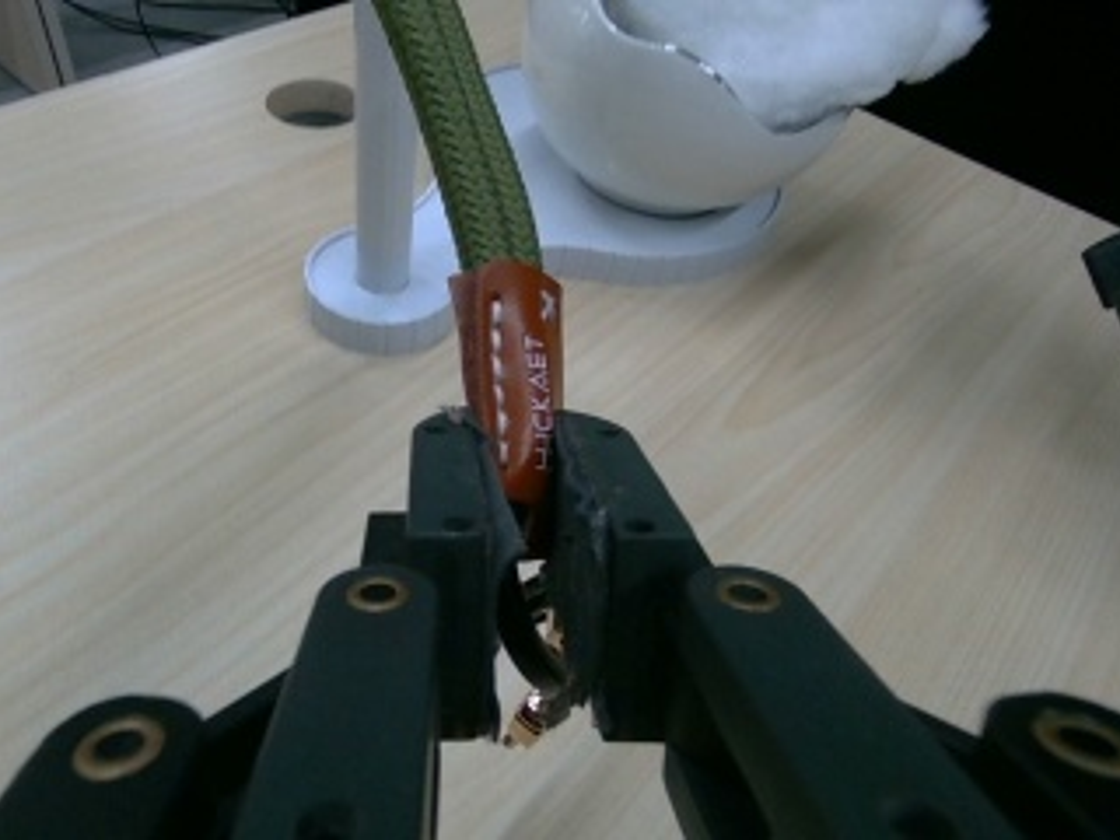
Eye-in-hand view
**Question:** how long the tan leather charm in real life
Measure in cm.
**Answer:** 2.9 cm

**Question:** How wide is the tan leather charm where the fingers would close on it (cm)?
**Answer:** 1.1 cm

